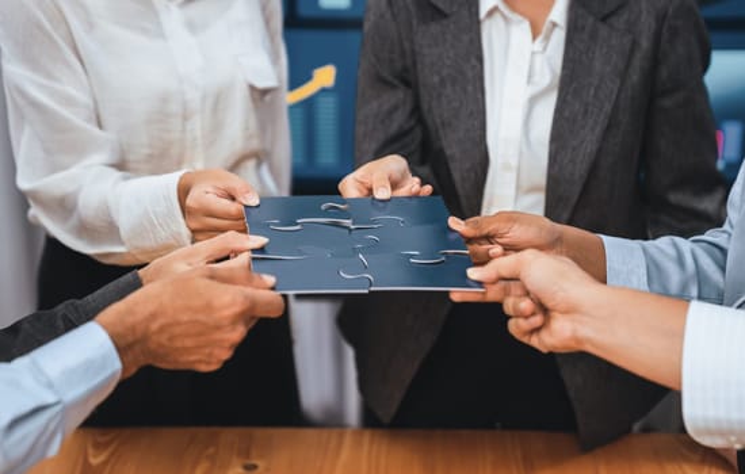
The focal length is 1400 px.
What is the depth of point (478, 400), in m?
1.630
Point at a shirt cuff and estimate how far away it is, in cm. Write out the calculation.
Position in the image: (80, 370)
Opposite edges: (69, 432), (86, 324)
Apparent size = √((86 − 69)² + (432 − 324)²) = 109 px
Physical size ≈ 9.0 cm
Distance from the camera = focal length × physical size / apparent size = 1400 × 9.0 / 109 = 115.6 cm
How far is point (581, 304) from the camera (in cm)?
123.4
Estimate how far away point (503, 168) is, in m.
1.518
